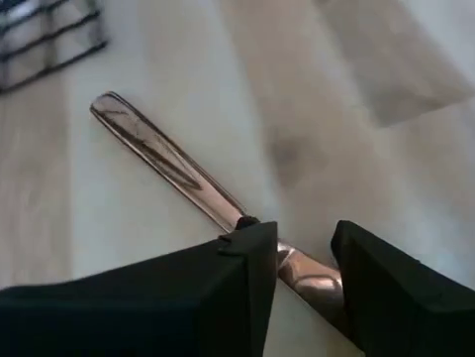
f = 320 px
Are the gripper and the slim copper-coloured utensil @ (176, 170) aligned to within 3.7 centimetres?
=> Nope
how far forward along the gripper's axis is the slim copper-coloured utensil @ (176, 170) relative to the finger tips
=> 2.1 centimetres
